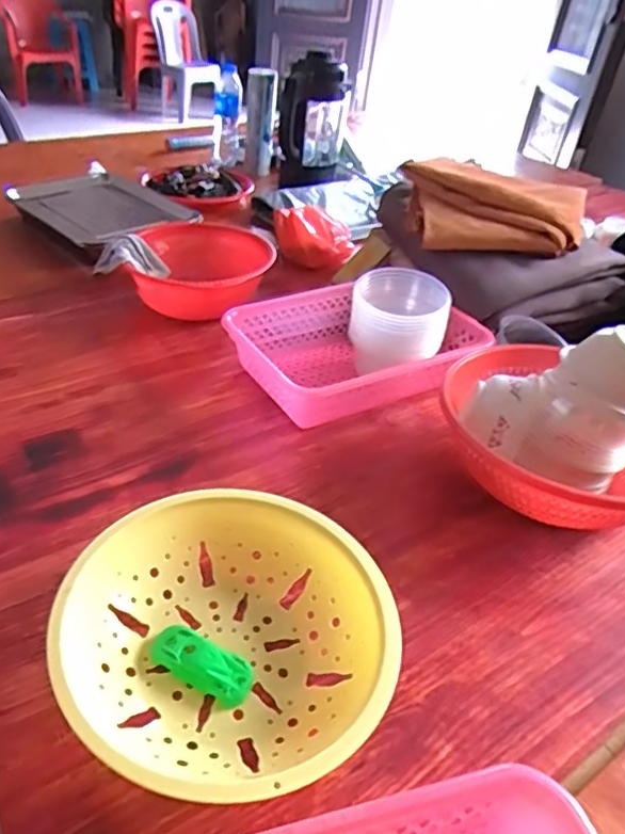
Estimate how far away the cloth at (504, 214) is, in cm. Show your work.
Endpoints: (410, 202), (585, 212)
Actual span: about 26.1 cm
Apparent span = sqrt((585 - 410)^2 + (212 - 202)^2) = 175 px
Focal length: about 610 px
Depth = focal length * actual span / apparent span = 610 * 26.1 / 175 = 91.0 cm
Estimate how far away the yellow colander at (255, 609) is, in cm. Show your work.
Endpoints: (45, 646), (402, 646)
Actual span: about 27.9 cm
Apparent span = 402 - 45 = 357 px
Depth = focal length * actual span / apparent span = 610 * 27.9 / 357 = 47.7 cm
